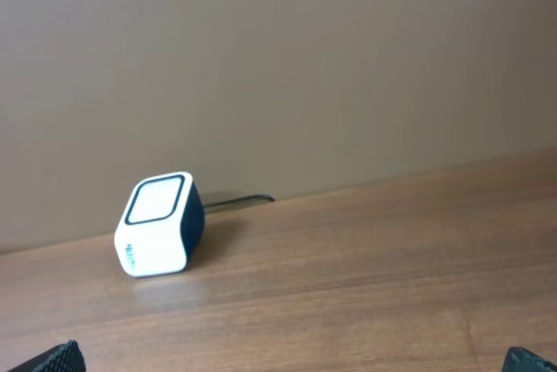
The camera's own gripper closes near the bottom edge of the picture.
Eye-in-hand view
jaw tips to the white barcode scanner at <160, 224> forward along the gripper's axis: 39 centimetres
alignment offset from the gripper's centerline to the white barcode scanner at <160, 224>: 16 centimetres left and 16 centimetres down
